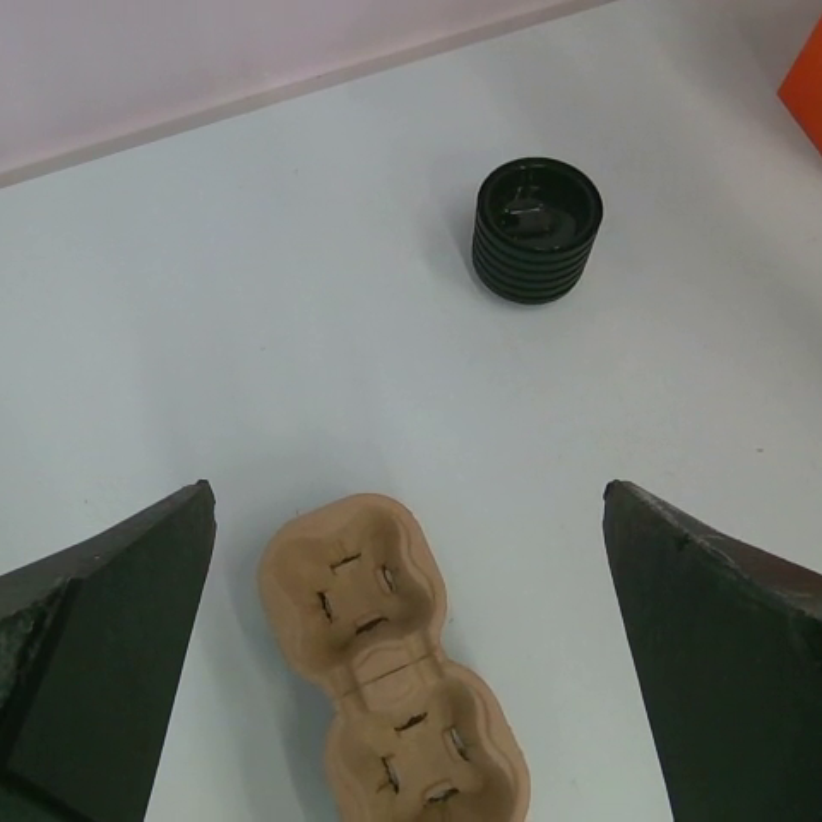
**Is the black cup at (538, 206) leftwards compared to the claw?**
no

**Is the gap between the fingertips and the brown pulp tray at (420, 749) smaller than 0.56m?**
yes

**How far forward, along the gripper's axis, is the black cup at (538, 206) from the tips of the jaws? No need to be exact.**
0.36m

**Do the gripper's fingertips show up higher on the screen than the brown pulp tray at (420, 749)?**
yes

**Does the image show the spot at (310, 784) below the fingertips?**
yes

